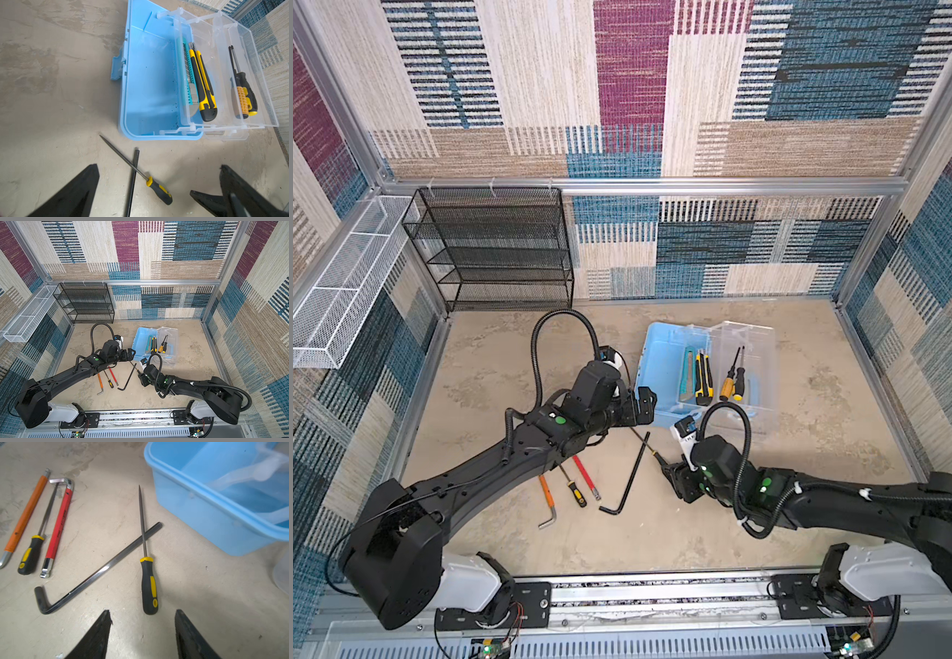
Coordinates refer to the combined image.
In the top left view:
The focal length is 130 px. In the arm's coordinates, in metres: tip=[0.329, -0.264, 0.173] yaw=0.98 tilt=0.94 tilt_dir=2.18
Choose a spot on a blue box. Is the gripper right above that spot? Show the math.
Blue box: at (151, 85)
Going straight down, the gripper lands at: (118, 163)
Error right in the image ≈ 0.056 m
Error up in the image ≈ 0.153 m
Image right, in the arm's axes = (cos(yaw), sin(yaw)) = (cos(0.98), sin(0.98)) = (0.557, 0.830)
Image up, in the arm's axes = (-sin(yaw), cos(yaw)) = (-0.830, 0.557)
Move = error right * image right + error up * image up = 0.056 * (0.557, 0.830) + 0.153 * (-0.830, 0.557) = (-0.096, 0.132) m
New position = tip + move = (0.329, -0.264) + (-0.096, 0.132) = (0.233, -0.132) m
Length of the move = sqrt((-0.096)^2 + 0.132^2) = 0.163 m
Lined up (within 0.02 m)? 0.163 >= 0.02, so no
